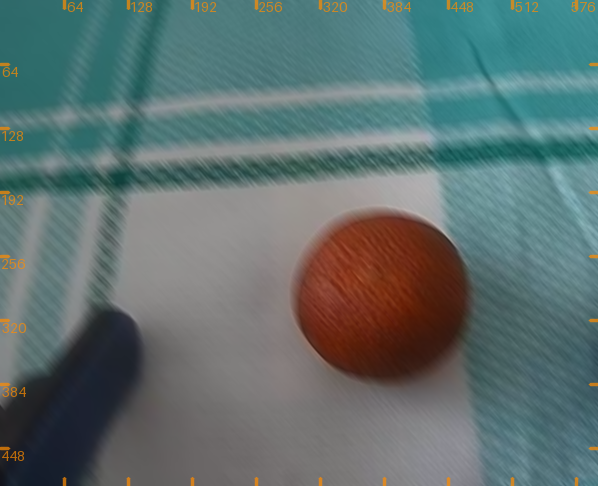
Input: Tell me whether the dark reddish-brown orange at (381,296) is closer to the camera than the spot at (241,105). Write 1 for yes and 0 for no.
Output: 1
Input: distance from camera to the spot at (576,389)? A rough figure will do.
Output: Approx. 103 mm
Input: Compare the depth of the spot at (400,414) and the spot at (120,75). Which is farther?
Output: The spot at (120,75)
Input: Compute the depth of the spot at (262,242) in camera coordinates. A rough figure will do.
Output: Approx. 128 mm
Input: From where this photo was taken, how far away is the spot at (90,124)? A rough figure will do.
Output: Approx. 150 mm
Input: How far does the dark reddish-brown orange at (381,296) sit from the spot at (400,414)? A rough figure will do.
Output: Approx. 27 mm
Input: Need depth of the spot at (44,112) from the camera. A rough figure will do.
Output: Approx. 154 mm
